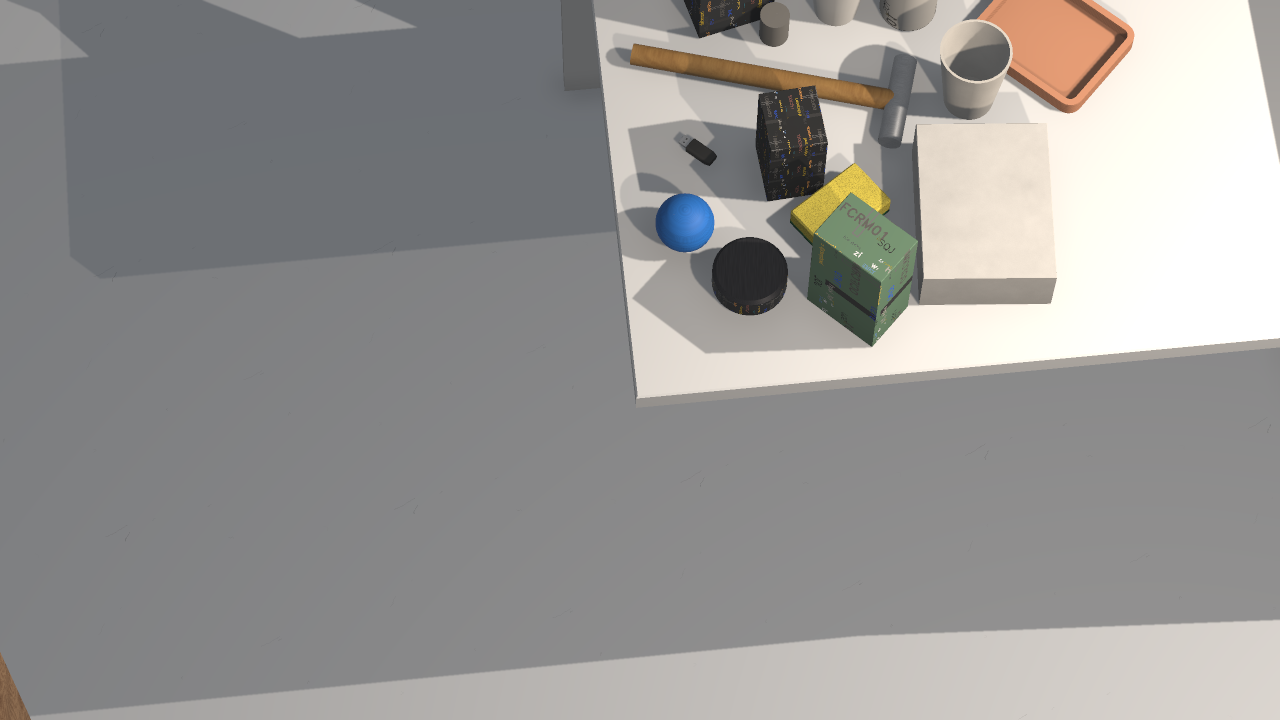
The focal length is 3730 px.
Operator: Can you see whether the cup at column 973, row 66 or the surface at column 150, row 378 is farther from the camera?
Robot: the surface at column 150, row 378
Operator: Can you see whether the plug at column 698, row 150 or the surface at column 318, row 414 is farther from the camera?
Robot: the surface at column 318, row 414
Operator: How far back from the lens is the tray at column 1061, row 46?
Robot: 14.2 ft
Operator: Camera distance of the surface at column 784, row 129?
Robot: 13.6 ft
